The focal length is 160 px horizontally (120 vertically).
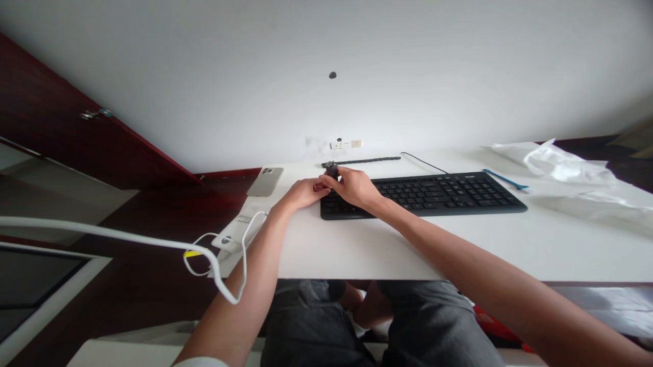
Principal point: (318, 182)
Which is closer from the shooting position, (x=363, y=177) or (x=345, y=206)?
(x=363, y=177)

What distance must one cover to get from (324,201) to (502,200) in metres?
0.383

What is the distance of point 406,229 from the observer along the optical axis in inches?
10.47

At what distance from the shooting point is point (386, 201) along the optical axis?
0.991 ft

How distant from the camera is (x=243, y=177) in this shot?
71.80 inches

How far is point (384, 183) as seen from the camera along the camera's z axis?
1.390 ft

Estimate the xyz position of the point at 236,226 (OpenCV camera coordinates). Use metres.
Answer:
(-0.192, 0.137, 0.370)

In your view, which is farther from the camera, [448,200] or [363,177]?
[448,200]

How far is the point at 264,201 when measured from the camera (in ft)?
1.471

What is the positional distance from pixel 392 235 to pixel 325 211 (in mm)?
157

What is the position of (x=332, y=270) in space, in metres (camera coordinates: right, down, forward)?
(0.027, 0.212, 0.290)

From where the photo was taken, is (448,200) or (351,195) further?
(448,200)

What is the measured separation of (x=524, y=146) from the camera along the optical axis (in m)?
0.445

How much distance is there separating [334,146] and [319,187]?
1038 mm

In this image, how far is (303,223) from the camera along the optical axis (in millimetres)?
368

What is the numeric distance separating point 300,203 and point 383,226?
0.193 meters

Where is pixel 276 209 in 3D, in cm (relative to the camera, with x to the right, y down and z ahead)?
(-8.9, 7.7, 33.7)

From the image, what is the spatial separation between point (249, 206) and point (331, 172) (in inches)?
9.83

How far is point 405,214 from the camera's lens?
0.277 m

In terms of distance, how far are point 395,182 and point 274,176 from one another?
0.369 metres

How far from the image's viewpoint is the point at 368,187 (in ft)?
1.022
